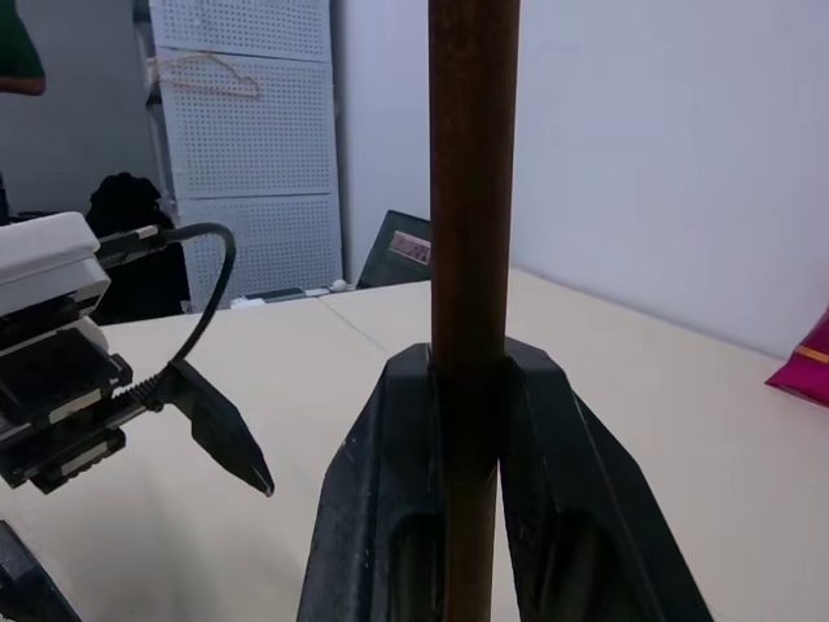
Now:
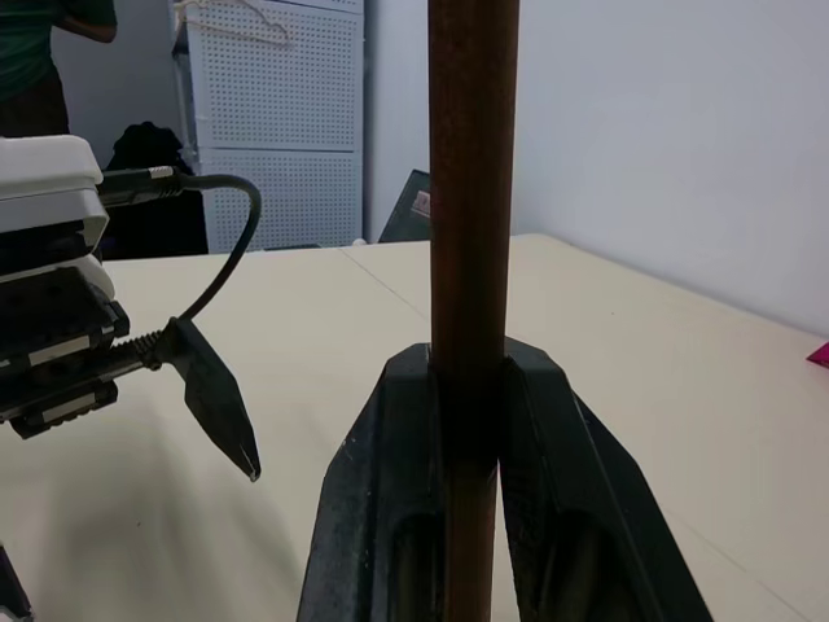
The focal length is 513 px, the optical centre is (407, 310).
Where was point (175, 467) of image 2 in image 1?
[172, 522]
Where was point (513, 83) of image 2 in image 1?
on the gripper
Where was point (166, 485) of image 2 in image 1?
[164, 541]
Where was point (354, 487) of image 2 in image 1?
on the gripper
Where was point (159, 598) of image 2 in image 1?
out of view
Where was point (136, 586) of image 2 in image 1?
out of view
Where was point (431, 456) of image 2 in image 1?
on the gripper
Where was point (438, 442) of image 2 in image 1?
on the gripper
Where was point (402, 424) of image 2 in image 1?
on the gripper
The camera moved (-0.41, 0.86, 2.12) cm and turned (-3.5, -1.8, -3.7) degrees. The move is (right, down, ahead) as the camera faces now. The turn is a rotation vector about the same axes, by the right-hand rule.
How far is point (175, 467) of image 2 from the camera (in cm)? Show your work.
Same point in image 1: (172, 522)
Lens distortion: small
Corrected for the turn = (172, 522) rotated by (3.5, 1.8, 3.7) degrees = (184, 469)
Parallax in x = 184 - 175 = 9 px, too small to triangulate
Estimated depth: about 31.8 cm
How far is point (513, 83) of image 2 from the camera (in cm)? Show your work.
Same point in image 1: it moves with the camera, so can't triangulate
Estimated depth: about 7.3 cm
